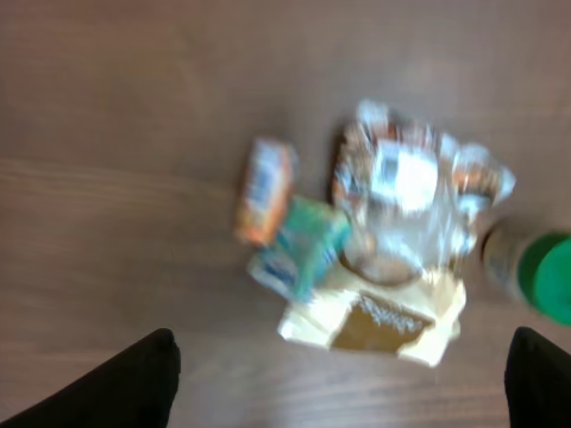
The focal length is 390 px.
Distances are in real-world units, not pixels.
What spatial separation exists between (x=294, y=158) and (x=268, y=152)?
0.06m

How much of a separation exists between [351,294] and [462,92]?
19.1cm

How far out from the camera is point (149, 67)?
325mm

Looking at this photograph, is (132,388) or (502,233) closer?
(132,388)

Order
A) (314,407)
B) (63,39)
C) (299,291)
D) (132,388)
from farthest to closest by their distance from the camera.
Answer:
(314,407) → (63,39) → (299,291) → (132,388)

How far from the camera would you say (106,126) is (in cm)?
33.4

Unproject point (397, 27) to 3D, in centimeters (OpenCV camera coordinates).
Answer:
(9.2, -15.2, 30.7)

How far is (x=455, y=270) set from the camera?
0.977 feet

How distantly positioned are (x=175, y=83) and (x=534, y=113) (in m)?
0.30

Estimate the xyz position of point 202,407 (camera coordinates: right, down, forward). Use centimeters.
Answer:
(-7.6, 18.0, 36.6)

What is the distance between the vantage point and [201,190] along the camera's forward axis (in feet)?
1.10

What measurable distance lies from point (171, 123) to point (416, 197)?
20.8 cm

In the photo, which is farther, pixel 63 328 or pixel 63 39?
pixel 63 328

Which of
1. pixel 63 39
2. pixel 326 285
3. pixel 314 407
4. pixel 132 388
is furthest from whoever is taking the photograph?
pixel 314 407

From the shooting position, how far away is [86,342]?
364 mm

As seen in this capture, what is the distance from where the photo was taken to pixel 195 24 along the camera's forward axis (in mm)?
318

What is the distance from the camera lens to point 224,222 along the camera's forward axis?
33.9 centimetres

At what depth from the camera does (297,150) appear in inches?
12.83

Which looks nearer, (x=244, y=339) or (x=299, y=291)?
(x=299, y=291)

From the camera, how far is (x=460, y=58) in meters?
0.31

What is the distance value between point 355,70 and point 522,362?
27.6 cm

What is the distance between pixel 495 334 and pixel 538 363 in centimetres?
30.4

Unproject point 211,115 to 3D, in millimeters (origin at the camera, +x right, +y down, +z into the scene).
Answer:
(-60, -81, 327)
